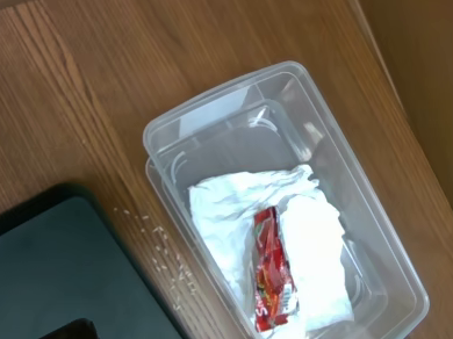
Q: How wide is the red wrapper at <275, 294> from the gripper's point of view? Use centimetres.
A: 3.7 cm
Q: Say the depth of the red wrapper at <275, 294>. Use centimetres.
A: 40.9 cm
